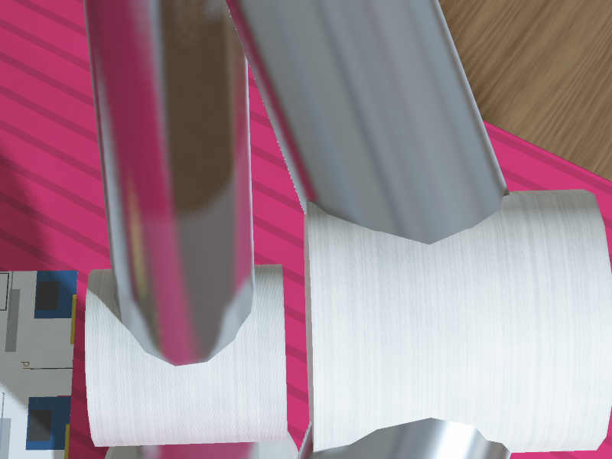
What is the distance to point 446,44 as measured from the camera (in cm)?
60.8

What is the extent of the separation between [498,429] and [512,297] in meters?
0.045

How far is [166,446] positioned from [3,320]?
238 millimetres

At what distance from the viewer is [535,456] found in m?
1.093

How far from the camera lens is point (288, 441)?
1059 millimetres

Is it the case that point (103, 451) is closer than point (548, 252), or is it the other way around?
point (548, 252)

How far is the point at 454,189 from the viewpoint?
1.944ft

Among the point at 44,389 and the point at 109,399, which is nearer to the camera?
the point at 109,399

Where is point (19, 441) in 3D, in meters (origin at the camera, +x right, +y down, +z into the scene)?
(-0.170, 0.126, 1.096)

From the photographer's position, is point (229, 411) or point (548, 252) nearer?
point (548, 252)

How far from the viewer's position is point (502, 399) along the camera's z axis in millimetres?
586

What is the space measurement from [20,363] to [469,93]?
573 mm

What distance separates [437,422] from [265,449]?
473mm

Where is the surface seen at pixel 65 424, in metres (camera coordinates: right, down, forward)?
(-0.143, 0.116, 1.102)

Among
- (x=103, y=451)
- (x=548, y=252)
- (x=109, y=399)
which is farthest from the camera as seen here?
(x=103, y=451)

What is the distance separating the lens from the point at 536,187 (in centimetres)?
119.3

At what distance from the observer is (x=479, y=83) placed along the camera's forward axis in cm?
239.3

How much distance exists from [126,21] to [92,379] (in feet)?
0.677

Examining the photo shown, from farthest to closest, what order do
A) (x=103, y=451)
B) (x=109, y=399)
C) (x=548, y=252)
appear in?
1. (x=103, y=451)
2. (x=109, y=399)
3. (x=548, y=252)

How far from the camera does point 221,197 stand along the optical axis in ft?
2.676

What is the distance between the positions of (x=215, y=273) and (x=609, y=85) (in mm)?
1621

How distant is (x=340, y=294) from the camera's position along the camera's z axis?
58.0 centimetres

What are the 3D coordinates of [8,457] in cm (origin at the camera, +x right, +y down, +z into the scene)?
(-17.5, 13.5, 109.0)
